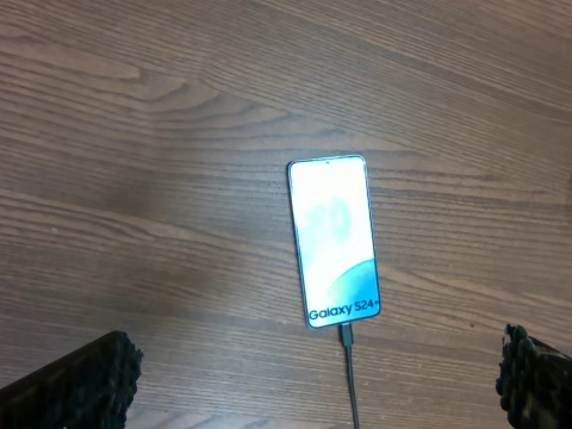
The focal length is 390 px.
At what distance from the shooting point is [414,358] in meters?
0.389

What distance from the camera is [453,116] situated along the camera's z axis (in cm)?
39.1

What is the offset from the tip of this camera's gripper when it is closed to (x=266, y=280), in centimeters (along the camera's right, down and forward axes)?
(-2.5, 2.7, 26.5)

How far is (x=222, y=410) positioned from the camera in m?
0.356

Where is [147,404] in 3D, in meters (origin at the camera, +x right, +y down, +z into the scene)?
(-0.119, 0.164, 0.344)

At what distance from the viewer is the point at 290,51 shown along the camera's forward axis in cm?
35.9

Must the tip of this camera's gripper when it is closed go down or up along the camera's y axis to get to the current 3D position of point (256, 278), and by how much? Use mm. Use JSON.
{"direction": "down", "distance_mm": 24}

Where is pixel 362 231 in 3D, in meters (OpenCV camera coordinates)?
(0.074, 0.017, 0.365)

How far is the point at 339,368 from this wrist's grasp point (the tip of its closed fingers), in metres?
0.307

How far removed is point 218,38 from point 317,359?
0.308 m

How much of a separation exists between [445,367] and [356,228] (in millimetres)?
184

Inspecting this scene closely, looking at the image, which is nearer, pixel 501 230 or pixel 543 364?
pixel 543 364

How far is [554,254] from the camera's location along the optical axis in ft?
1.374

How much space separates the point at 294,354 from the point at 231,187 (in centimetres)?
16.7

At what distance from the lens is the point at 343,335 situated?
0.367m

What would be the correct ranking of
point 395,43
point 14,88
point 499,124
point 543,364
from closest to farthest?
point 543,364, point 14,88, point 395,43, point 499,124

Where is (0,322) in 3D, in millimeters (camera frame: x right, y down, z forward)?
(-222, 85, 323)

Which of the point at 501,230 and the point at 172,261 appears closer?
the point at 172,261

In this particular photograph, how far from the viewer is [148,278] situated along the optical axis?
13.45 inches

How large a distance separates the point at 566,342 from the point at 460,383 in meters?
0.149

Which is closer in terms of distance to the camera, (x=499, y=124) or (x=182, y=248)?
(x=182, y=248)

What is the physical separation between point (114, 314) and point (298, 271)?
16.0 cm

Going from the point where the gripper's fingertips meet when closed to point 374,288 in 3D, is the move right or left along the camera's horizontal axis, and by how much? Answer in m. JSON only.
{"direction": "right", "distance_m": 0.078}

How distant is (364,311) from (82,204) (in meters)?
0.263

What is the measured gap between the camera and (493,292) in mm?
405

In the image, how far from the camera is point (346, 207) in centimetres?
36.2

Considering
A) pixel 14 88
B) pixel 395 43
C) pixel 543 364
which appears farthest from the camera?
pixel 395 43
